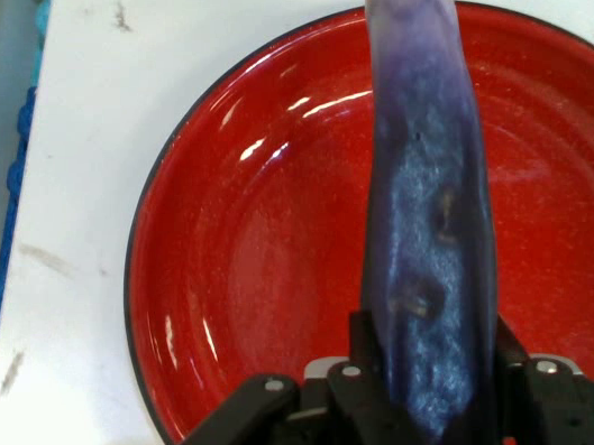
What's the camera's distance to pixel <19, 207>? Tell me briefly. In this image, the depth of pixel <19, 207> is roughly 33.0 cm.
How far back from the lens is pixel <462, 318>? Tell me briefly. The camera sees pixel <462, 318> at a depth of 15.7 cm.
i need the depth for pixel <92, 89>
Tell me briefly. In camera coordinates, pixel <92, 89> has a depth of 34.4 cm.
